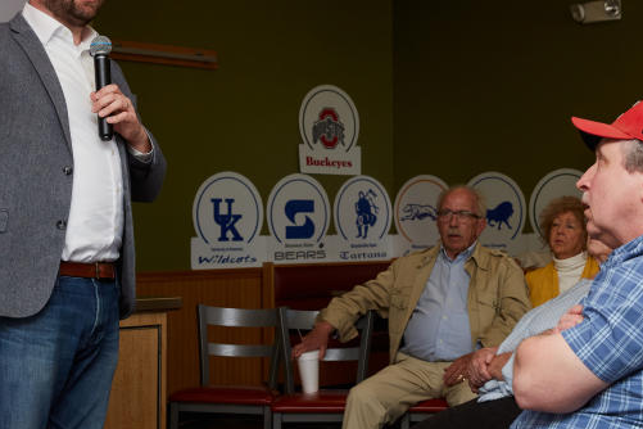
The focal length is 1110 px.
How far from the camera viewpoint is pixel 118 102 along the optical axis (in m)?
2.58

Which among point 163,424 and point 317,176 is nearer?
point 163,424

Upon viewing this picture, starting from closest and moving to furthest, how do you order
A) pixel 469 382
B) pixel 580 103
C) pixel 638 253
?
pixel 638 253 → pixel 469 382 → pixel 580 103

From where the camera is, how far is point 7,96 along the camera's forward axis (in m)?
2.54

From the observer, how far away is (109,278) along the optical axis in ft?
8.82

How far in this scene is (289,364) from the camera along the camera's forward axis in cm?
494

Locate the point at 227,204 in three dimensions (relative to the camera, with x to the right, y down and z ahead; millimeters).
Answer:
(-648, -69, 7737)

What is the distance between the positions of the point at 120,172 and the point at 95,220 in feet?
0.50

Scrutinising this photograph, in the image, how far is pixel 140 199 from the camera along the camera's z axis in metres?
2.99

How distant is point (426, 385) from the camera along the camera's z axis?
15.3 feet

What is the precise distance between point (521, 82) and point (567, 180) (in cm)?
89

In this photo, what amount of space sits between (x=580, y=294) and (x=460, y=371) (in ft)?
3.41

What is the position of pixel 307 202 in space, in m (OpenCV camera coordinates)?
(-0.10, -0.09, 8.25)

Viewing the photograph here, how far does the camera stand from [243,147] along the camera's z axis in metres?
7.98

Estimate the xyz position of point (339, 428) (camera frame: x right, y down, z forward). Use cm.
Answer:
(10, 120, 633)

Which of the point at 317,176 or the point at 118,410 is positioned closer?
the point at 118,410

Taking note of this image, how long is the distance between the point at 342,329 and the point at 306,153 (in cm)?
355

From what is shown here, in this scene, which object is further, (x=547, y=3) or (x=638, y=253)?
(x=547, y=3)

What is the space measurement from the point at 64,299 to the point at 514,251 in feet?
19.3

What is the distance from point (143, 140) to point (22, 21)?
403 mm

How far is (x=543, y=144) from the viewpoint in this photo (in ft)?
26.3

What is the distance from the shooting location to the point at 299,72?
27.5 ft

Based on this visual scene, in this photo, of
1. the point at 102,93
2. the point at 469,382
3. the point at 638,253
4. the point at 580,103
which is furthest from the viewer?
the point at 580,103
